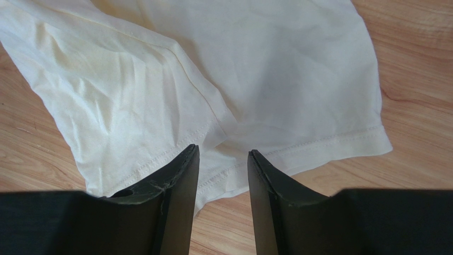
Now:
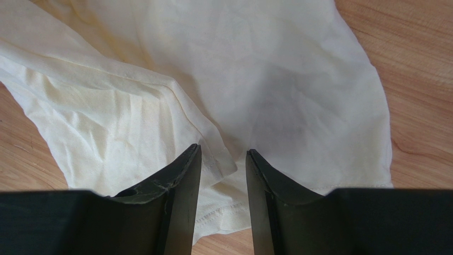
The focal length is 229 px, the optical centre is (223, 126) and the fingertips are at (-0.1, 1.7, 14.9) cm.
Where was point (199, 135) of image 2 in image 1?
[201, 98]
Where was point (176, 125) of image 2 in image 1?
[179, 89]
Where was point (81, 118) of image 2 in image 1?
[88, 86]
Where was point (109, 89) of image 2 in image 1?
[116, 52]
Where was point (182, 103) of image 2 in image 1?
[185, 66]
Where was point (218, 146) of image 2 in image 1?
[220, 107]
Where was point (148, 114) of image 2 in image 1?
[152, 81]
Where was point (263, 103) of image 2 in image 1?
[260, 61]
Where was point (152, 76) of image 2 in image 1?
[156, 37]
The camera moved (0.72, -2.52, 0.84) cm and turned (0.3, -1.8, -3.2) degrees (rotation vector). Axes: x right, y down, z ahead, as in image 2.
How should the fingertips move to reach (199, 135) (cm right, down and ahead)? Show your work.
Same point in image 1: (201, 98)
Lens distortion: small
Corrected for the turn = (201, 98) rotated by (-0.3, 1.8, 3.2) degrees = (210, 98)
Parallax in y = 98 - 135 = -37 px
Pixels from centre = 98 - 126 = -28 px
Depth = (focal length * move down - pixels from centre * move ahead) / parallax = (229 * (-2.52) - (-28) * 0.84) / (-37) = (-577.08 - (-23.52)) / (-37) = -553.56 / (-37) = 15.0 cm
Right of the camera = (x - centre x) * depth / focal length = (199 - 223) * 15.0 / 229 = -1.6 cm
Down from the camera = (y - centre y) * depth / focal length = (135 - 126) * 15.0 / 229 = 0.6 cm
From the fingertips = (right, down, depth) - fingertips = (-1.6, 0.6, 15.0) - (-0.1, 1.7, 14.9) = (-1.5, -1.1, 0.1) cm
Between the fingers? maybe
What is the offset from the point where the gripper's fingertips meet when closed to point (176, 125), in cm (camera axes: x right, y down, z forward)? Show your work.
Same point in image 1: (179, 89)
Lens distortion: small
Corrected for the turn = (179, 89) rotated by (-0.3, 1.8, 3.2) degrees = (189, 88)
Parallax in y = 88 - 125 = -37 px
Pixels from centre = 88 - 126 = -38 px
Depth = (focal length * move down - pixels from centre * move ahead) / parallax = (229 * (-2.52) - (-38) * 0.84) / (-37) = (-577.08 - (-31.92)) / (-37) = -545.16 / (-37) = 14.7 cm
Right of the camera = (x - centre x) * depth / focal length = (176 - 223) * 14.7 / 229 = -3.0 cm
Down from the camera = (y - centre y) * depth / focal length = (125 - 126) * 14.7 / 229 = -0.1 cm
From the fingertips = (right, down, depth) - fingertips = (-3.0, -0.1, 14.7) - (-0.1, 1.7, 14.9) = (-2.9, -1.8, -0.2) cm
Between the fingers? maybe
